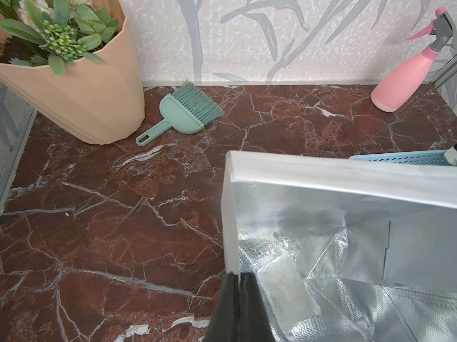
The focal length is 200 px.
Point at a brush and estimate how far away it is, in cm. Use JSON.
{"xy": [189, 110], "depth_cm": 45.5}
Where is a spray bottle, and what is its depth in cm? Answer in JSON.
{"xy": [398, 86], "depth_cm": 50.5}
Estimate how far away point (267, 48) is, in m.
0.500
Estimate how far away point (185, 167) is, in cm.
40.2
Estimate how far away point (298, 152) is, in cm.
45.8
